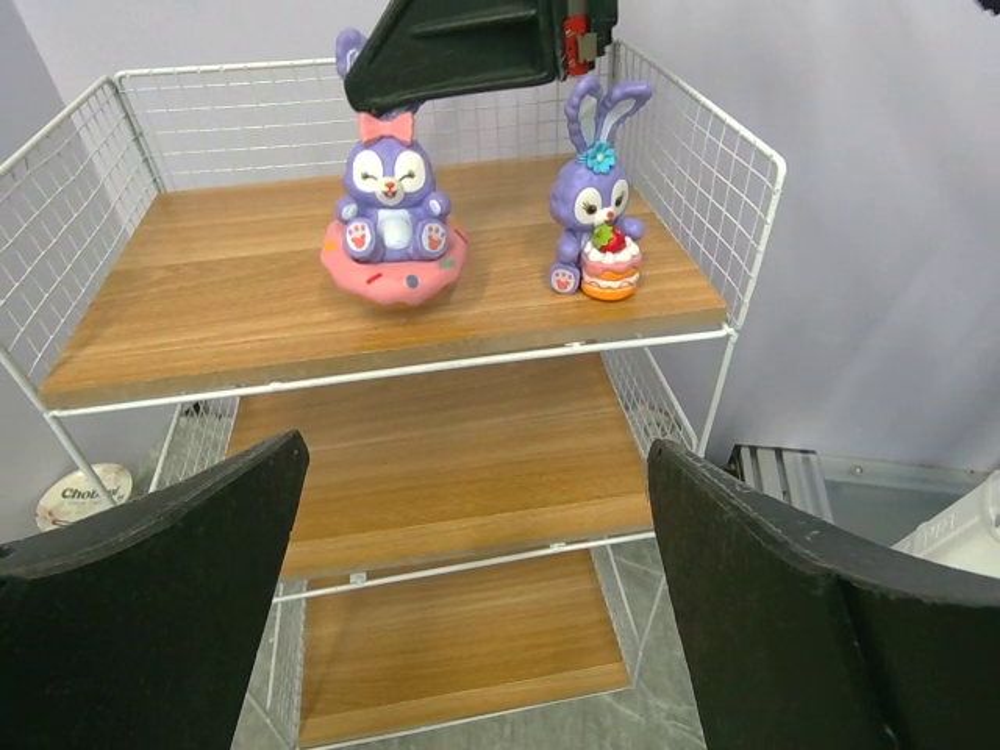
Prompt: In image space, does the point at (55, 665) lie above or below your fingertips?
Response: Below.

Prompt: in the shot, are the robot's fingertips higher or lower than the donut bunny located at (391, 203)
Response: Lower.

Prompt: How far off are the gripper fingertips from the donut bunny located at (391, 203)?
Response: Approximately 13.3cm.

